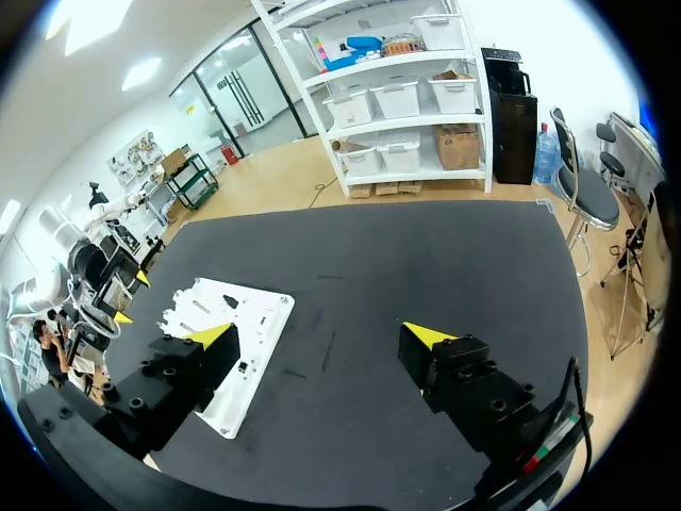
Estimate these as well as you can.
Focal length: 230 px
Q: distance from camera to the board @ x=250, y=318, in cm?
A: 35.8 cm.
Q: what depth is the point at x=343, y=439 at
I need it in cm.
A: 18.9 cm.
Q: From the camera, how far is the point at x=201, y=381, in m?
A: 0.061 m.
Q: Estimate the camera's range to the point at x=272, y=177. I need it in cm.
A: 243.7 cm.
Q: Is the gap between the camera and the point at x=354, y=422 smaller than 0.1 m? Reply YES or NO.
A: NO.
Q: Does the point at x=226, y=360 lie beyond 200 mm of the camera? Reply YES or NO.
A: NO.
